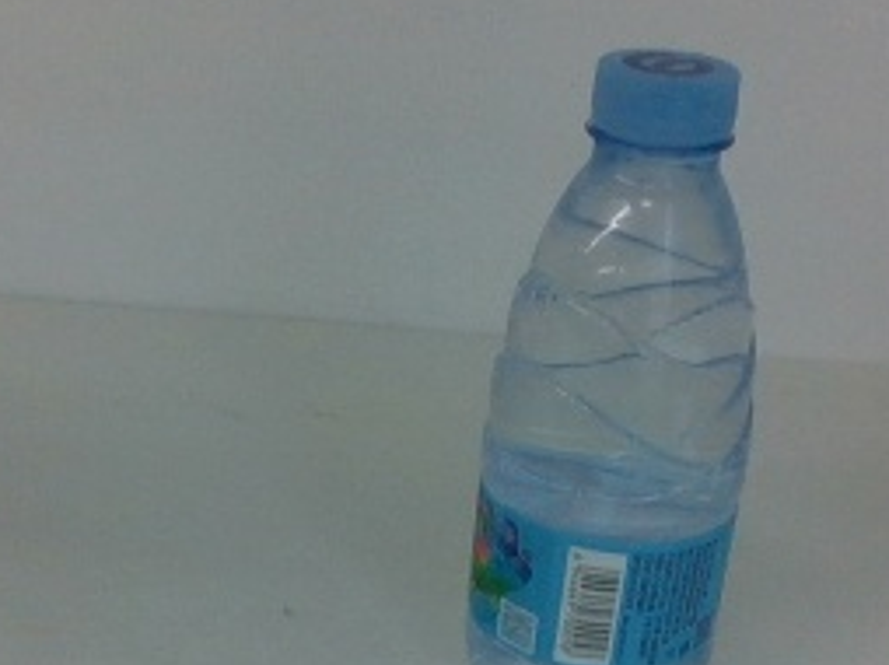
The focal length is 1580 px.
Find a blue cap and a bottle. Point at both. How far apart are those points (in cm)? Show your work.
Blue cap: pixel (663, 99), depth ≈ 34.9 cm
Bottle: pixel (617, 442), depth ≈ 37.4 cm
Difference in the image plane ≈ 7.4 cm
Depth difference = 37.4 - 34.9 = 2.5 cm
Straight-line distance = sqrt(difference in the image plane^2 + depth difference^2) = sqrt(7.4^2 + 2.5^2) = 7.8 cm
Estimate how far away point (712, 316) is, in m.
0.366
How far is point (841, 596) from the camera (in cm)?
49.0
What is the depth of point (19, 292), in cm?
64.0
